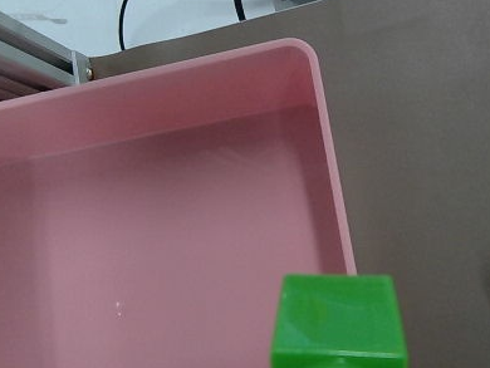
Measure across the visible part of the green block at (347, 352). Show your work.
Physical span ≈ 3.0 cm
Edges: (270, 352), (406, 352)
Span in pixels = 406 − 270 = 136 px
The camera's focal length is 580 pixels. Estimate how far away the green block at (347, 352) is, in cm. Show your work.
Depth = focal length × physical span ÷ span in pixels = 580 × 3.0 ÷ 136 = 12.8 cm
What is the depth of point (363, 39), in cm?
38.2
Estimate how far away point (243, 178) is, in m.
0.380
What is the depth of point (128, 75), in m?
0.295
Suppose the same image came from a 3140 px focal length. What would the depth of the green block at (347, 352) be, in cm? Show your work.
Depth = focal length × physical span ÷ span in pixels = 3140 × 3.0 ÷ 136 = 69.3 cm
